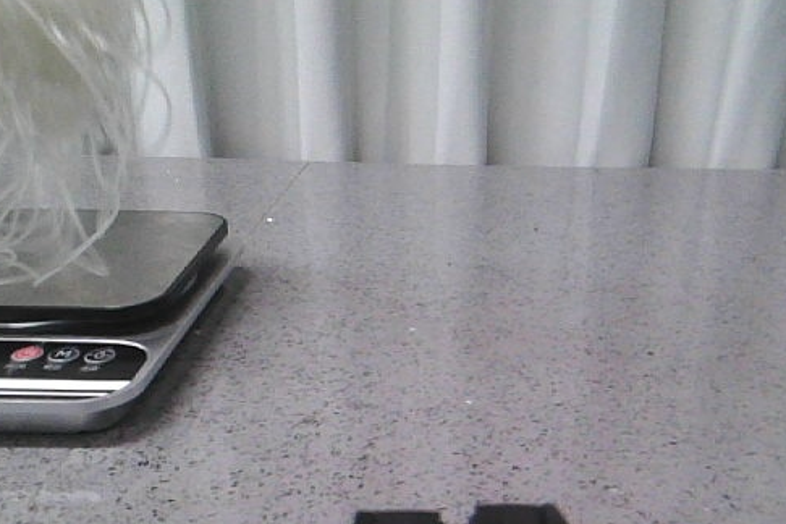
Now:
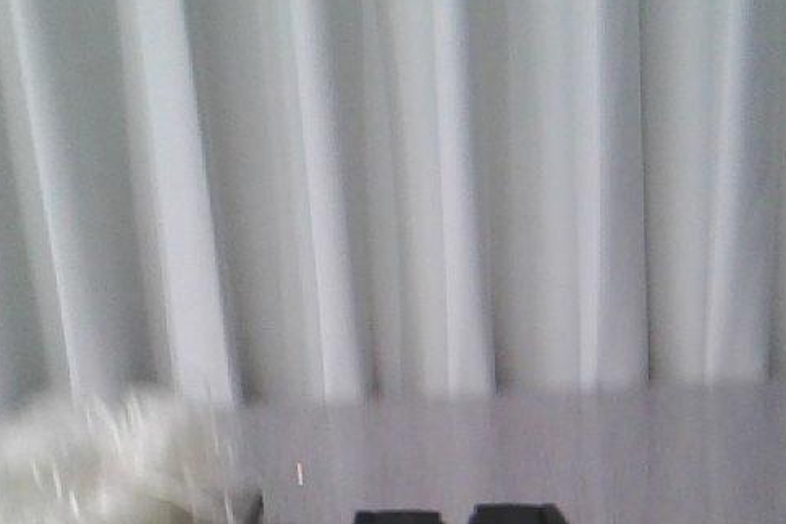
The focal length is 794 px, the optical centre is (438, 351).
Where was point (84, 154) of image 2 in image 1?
out of view
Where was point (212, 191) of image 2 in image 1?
out of view
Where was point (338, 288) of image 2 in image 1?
[320, 32]
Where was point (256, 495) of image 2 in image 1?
[218, 219]
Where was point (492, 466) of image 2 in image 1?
[475, 226]
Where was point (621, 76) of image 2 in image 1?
out of view
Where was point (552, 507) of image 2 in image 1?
on the gripper
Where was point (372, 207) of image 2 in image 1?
out of view
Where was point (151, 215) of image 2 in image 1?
out of view
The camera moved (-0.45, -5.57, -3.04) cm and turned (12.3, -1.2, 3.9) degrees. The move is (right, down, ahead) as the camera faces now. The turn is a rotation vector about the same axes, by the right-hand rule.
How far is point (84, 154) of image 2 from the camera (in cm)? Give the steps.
Same point in image 1: out of view, so can't triangulate
Depth by eye ≈ 77.4 cm
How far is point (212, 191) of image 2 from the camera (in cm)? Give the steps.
Same point in image 1: out of view, so can't triangulate
Depth by eye ≈ 77.3 cm
